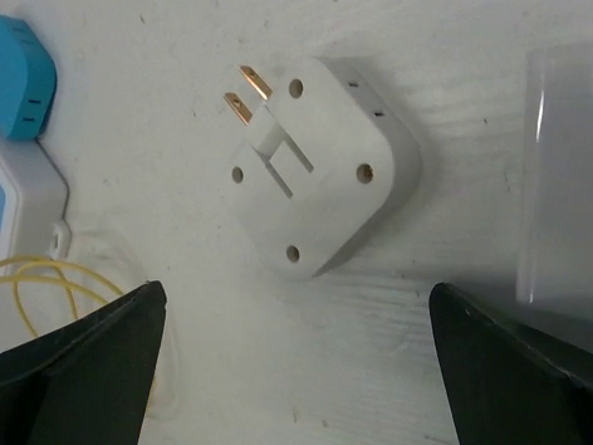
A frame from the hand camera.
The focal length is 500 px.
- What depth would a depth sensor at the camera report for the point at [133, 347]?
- 12.2 centimetres
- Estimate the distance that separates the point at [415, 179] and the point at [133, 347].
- 9.1 centimetres
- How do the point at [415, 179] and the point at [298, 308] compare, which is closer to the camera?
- the point at [415, 179]
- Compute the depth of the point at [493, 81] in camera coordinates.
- 13.1 centimetres
